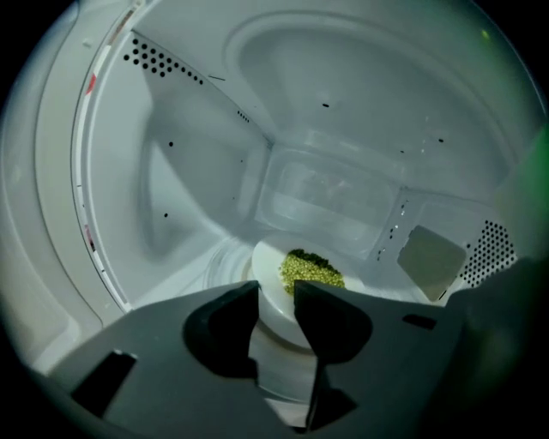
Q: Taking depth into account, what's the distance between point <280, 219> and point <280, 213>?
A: 1.4 cm.
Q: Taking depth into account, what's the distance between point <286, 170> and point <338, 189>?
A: 11.4 cm.
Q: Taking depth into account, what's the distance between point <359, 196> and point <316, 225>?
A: 10.9 cm.
